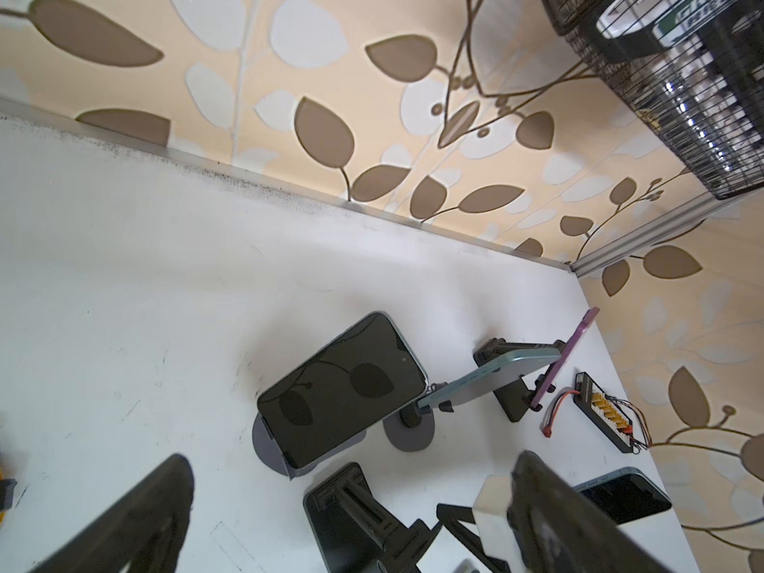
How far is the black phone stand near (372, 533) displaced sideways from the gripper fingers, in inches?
Right by 0.7 inches
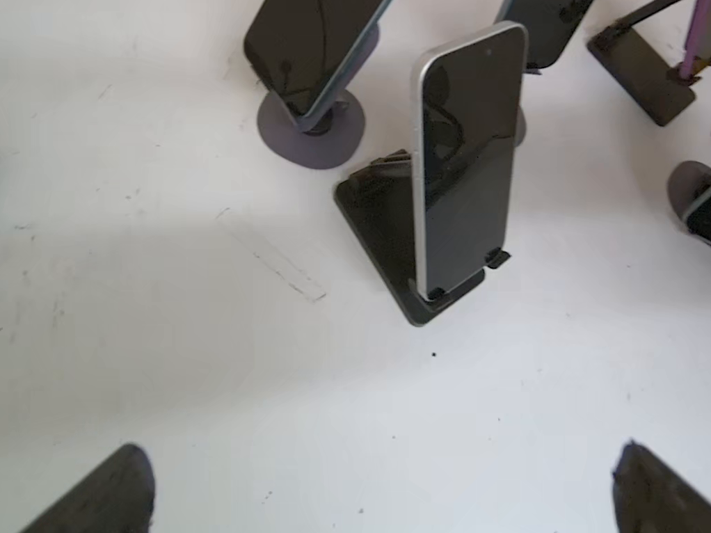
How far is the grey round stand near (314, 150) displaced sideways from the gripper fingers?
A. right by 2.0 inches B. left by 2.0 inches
B
